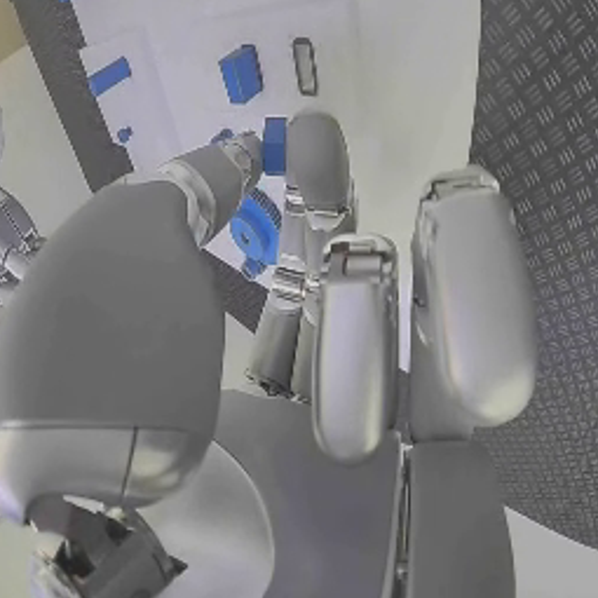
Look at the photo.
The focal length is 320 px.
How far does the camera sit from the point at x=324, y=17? The point at x=324, y=17 sits about 117 mm away.
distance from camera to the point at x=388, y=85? 126 mm, roughly.
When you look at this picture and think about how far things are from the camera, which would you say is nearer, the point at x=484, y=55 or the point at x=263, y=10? The point at x=484, y=55 sits closer.
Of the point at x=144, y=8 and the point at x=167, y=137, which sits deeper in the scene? The point at x=167, y=137 is more distant.
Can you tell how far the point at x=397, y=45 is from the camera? Around 113 mm.
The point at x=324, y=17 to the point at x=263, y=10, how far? Roughly 34 mm in a straight line.
